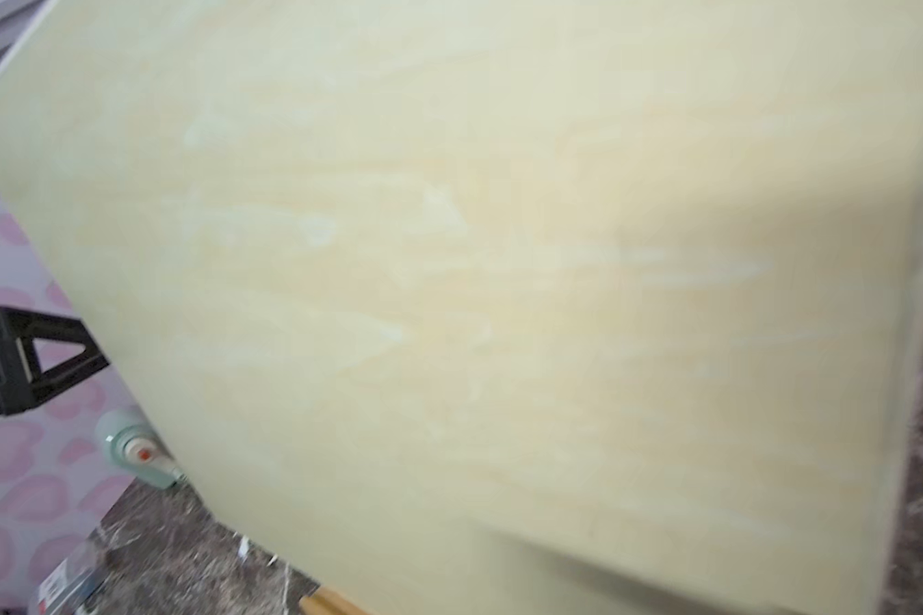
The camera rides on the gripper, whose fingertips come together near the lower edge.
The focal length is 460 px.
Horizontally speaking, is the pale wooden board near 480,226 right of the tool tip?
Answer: no
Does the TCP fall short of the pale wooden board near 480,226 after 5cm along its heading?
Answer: no
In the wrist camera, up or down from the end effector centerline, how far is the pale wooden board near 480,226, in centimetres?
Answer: Shift 7cm up to line up.
